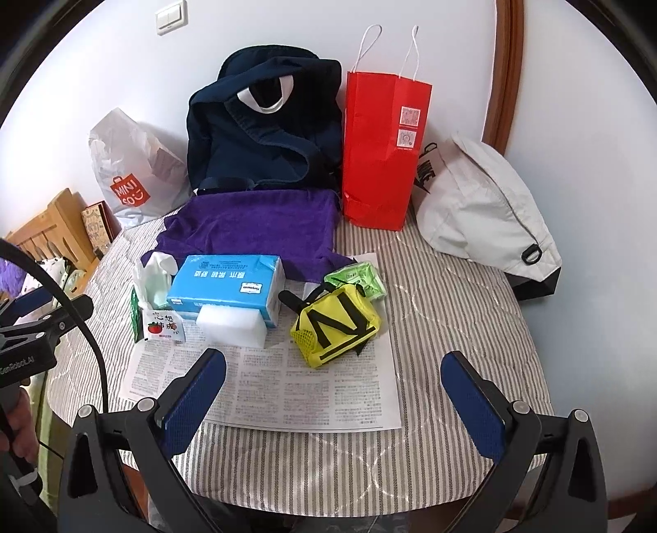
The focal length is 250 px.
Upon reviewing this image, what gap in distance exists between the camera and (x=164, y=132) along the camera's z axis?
49.1 cm

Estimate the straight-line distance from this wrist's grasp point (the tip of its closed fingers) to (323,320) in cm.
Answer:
17.9

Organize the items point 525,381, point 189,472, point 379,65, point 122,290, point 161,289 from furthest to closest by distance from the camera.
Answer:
point 379,65 → point 122,290 → point 161,289 → point 525,381 → point 189,472

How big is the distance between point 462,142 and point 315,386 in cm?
49.8

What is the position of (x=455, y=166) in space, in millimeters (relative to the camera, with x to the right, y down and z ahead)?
(219, -202, 383)

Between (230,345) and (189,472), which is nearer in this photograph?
(189,472)

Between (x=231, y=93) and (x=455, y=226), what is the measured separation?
1.492 ft

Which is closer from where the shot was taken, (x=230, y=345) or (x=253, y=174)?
(x=230, y=345)

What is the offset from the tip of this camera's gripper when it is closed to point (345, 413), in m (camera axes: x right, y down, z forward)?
(0.012, 0.112, 0.120)

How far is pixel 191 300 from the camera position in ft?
0.961

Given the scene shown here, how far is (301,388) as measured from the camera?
0.270m

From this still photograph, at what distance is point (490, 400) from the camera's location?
67mm

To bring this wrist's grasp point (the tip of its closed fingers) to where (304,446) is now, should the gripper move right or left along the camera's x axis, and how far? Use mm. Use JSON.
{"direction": "left", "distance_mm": 33}

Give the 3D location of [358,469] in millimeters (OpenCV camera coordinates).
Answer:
(26, 202, 211)

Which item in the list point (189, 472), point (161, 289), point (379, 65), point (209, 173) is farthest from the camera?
point (209, 173)

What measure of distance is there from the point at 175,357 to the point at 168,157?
478mm

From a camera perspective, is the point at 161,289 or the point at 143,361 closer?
the point at 143,361

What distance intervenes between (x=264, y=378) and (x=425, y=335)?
21.4 centimetres

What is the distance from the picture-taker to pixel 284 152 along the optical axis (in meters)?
0.502

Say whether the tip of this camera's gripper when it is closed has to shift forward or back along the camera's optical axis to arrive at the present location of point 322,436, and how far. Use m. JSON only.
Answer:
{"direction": "forward", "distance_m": 0.107}

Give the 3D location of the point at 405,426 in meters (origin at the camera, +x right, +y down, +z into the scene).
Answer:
(0.080, 0.166, 0.240)

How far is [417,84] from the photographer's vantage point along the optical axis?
10.29 inches

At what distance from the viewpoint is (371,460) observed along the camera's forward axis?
0.713 feet

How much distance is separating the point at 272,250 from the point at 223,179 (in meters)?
0.225

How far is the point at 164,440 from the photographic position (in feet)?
0.175

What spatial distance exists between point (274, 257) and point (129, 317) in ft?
0.974

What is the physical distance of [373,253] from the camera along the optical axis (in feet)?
1.352
